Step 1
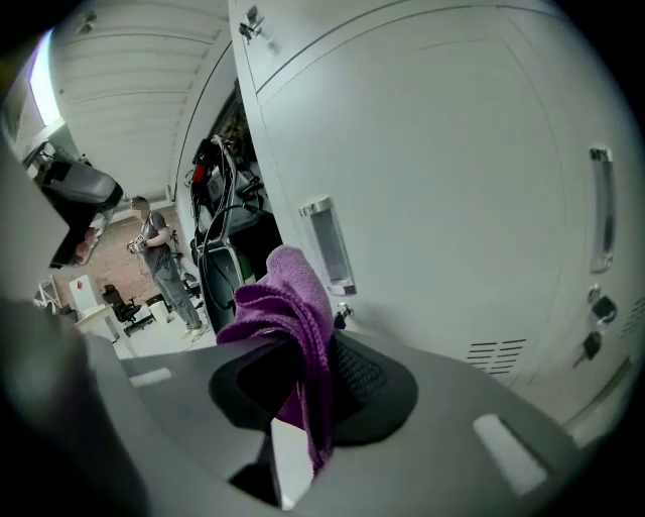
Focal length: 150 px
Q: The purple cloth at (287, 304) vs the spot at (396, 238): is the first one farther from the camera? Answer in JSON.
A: {"result": false}
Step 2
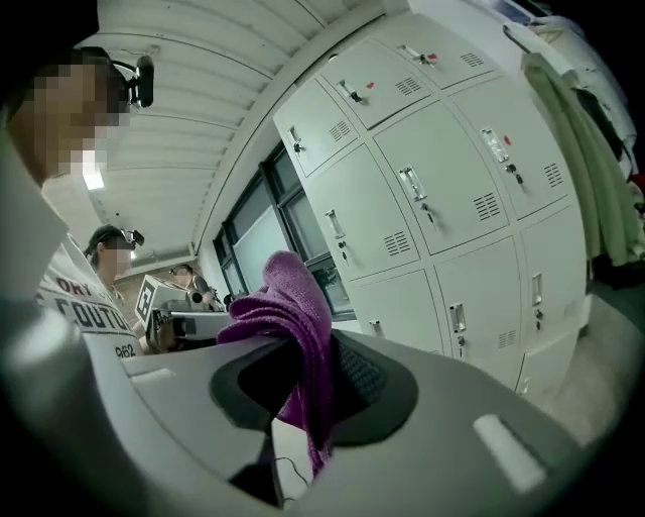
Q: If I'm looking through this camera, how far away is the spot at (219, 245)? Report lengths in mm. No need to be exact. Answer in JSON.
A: {"result_mm": 3323}
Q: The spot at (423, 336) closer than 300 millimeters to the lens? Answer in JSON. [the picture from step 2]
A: {"result": false}
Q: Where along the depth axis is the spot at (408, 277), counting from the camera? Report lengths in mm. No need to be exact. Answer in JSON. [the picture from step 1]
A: {"result_mm": 133}
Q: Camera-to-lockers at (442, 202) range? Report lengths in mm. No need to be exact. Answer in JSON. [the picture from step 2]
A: {"result_mm": 355}
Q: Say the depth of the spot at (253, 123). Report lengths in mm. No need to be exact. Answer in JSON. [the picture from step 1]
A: {"result_mm": 165}
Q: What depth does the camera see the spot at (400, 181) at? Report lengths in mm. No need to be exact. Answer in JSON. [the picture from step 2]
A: {"result_mm": 409}
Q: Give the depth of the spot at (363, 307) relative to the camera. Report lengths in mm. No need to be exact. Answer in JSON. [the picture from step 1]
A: {"result_mm": 175}
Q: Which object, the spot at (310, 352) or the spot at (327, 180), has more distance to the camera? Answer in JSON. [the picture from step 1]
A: {"result": "spot at (327, 180)"}
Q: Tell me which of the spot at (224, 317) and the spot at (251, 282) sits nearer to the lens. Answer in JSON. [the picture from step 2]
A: {"result": "spot at (224, 317)"}
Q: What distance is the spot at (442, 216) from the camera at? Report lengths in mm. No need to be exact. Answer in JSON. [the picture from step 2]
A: {"result_mm": 363}
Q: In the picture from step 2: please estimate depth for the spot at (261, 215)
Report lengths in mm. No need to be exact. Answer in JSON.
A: {"result_mm": 2142}
